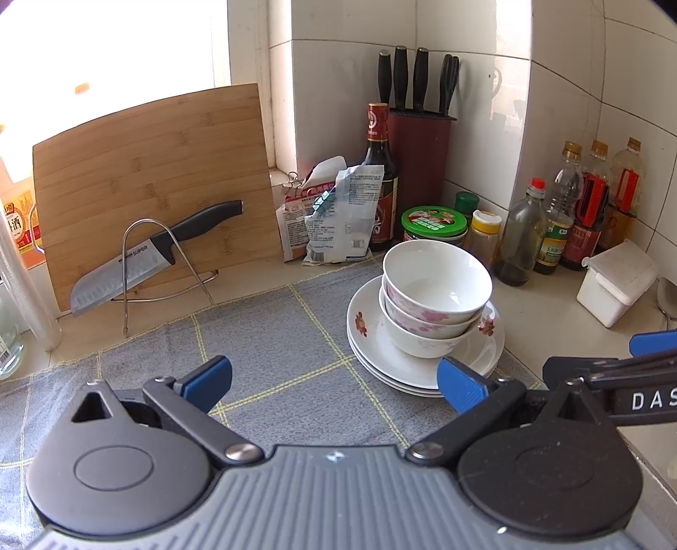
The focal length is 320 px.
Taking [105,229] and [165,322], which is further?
[165,322]

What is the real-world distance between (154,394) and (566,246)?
64.1cm

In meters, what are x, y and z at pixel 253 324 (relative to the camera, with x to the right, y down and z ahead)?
(-0.105, 0.052, 0.395)

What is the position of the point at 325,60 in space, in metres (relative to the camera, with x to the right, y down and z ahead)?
(-0.016, -0.358, 0.416)

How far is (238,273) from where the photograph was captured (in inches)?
19.22

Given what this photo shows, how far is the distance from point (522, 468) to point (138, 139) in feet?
1.52

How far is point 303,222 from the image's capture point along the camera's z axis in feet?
1.58

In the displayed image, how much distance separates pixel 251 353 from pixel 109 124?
36.4cm

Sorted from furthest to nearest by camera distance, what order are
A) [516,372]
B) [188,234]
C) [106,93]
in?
[106,93] → [188,234] → [516,372]

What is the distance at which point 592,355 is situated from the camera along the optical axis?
0.33 metres

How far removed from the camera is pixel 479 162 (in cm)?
46.1

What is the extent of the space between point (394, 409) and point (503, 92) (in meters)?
0.46

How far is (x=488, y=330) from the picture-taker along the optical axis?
331 millimetres

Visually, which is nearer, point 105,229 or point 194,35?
point 105,229

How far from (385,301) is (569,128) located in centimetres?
46.0

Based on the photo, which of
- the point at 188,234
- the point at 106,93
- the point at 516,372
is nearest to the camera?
the point at 516,372

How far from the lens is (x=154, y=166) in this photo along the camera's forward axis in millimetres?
342

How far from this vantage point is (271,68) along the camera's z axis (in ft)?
1.52

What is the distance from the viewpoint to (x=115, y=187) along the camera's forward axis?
0.33 metres

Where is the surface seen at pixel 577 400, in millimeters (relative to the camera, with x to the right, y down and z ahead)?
(71, 34, 68)

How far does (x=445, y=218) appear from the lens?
45.8 centimetres

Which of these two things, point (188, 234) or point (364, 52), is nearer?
point (188, 234)

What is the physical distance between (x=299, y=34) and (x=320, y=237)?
33.1cm
